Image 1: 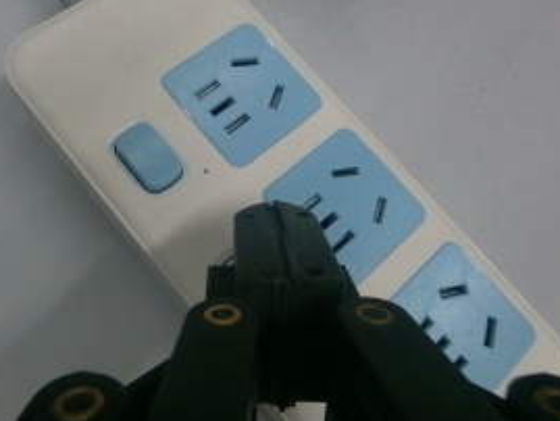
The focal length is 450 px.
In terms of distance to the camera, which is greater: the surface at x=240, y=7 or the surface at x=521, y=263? surface at x=521, y=263
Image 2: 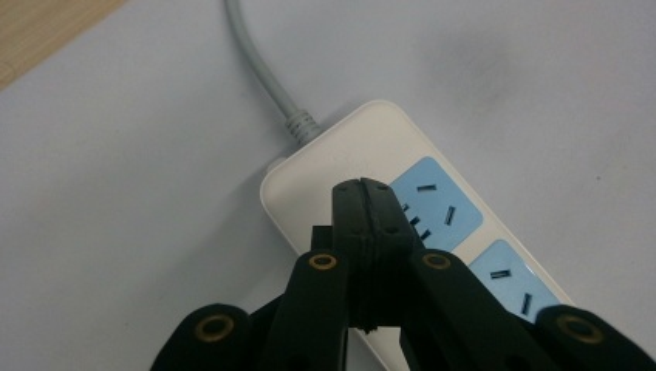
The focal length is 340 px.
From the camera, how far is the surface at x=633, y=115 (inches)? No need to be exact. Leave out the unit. 7
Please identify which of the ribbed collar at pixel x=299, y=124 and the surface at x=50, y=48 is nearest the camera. ribbed collar at pixel x=299, y=124
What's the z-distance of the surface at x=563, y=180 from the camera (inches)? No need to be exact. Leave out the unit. 7
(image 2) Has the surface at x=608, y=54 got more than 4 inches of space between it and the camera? yes
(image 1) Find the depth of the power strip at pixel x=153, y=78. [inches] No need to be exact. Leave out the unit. 5
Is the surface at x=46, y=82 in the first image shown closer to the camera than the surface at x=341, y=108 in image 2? yes
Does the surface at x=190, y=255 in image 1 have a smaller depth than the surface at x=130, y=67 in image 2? yes
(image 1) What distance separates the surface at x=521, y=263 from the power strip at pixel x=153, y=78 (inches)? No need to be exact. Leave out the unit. 5
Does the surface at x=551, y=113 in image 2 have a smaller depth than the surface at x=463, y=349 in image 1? no
